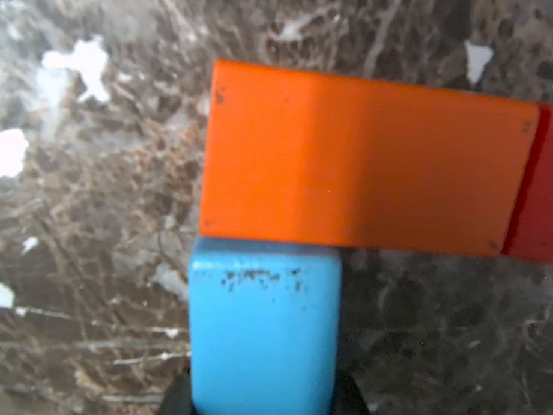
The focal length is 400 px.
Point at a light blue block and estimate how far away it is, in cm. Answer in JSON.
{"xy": [262, 290], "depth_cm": 7.6}
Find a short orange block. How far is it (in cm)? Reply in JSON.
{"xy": [338, 162], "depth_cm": 7.2}
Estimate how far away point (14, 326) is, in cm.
8.8
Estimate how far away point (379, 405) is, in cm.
10.5
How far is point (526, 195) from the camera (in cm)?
7.9
